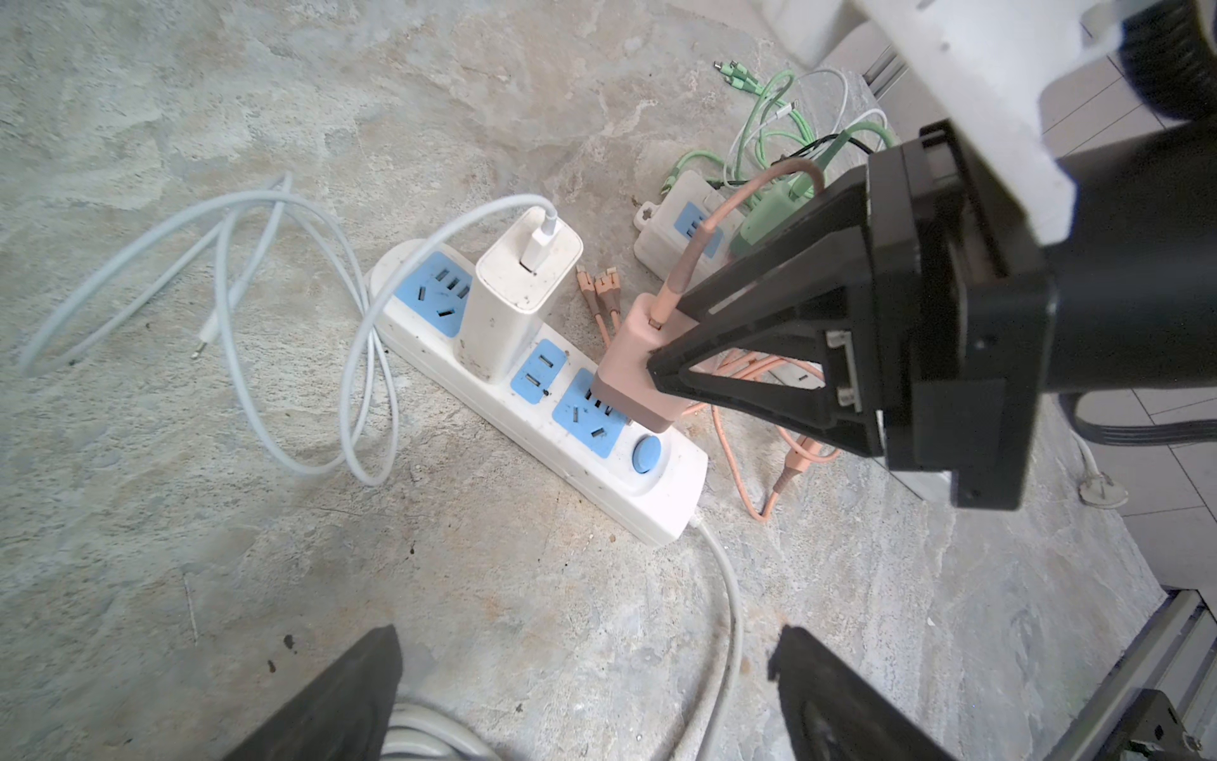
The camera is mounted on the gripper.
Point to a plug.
(632, 368)
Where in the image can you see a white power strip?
(658, 508)
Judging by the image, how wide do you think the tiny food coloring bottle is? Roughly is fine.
can't see any tiny food coloring bottle
